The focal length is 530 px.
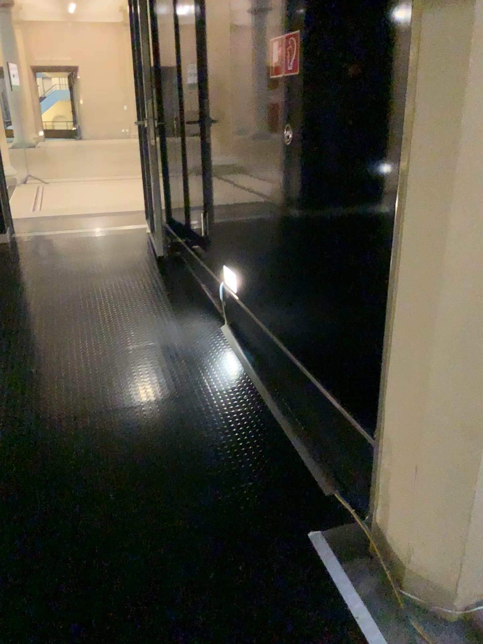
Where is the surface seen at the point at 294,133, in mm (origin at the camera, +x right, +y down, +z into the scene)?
(221, -744, 2189)

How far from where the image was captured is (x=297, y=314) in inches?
92.4

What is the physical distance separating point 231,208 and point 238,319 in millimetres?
1368

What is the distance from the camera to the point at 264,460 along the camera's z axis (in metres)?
2.24

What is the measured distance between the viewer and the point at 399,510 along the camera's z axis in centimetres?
177

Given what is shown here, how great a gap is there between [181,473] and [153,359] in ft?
3.16

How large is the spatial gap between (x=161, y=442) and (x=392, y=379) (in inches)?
43.4

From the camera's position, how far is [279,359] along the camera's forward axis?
8.81ft

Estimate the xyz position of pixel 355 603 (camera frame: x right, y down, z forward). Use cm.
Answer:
(35, 88, 164)

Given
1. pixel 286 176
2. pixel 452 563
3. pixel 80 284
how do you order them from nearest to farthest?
pixel 452 563 < pixel 286 176 < pixel 80 284

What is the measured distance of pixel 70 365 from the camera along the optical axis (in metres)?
2.97

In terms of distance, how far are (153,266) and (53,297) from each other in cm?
94

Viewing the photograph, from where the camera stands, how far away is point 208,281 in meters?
3.82

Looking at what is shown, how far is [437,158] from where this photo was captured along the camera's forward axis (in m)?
1.36

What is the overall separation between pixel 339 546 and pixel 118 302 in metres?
2.44

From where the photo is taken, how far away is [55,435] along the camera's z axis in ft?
7.85

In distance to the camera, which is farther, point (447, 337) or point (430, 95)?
point (447, 337)

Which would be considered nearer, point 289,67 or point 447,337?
point 447,337

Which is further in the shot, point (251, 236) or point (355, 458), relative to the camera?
point (251, 236)

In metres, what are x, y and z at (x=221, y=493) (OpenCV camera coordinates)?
(-0.07, 0.69, 2.06)

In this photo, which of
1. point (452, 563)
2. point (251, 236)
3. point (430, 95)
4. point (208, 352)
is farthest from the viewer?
point (208, 352)

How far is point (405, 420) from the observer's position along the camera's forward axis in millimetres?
1684

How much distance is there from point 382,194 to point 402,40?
0.41 meters
